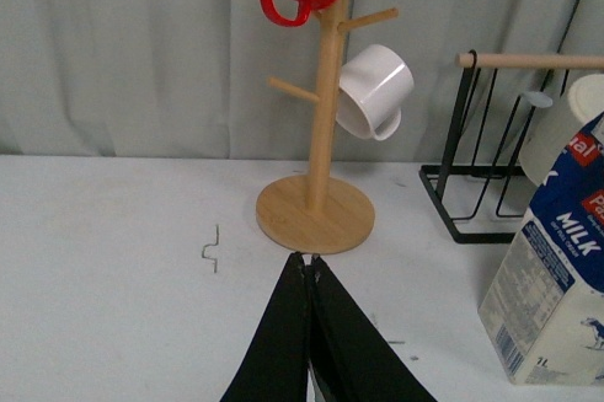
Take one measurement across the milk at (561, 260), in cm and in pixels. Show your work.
True size ≈ 16.9 cm
Endpoints: (561, 153), (561, 384)
Size in the image = 384 - 153 = 231 px
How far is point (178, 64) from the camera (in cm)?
53.1
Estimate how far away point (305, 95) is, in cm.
43.3
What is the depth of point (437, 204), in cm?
54.6
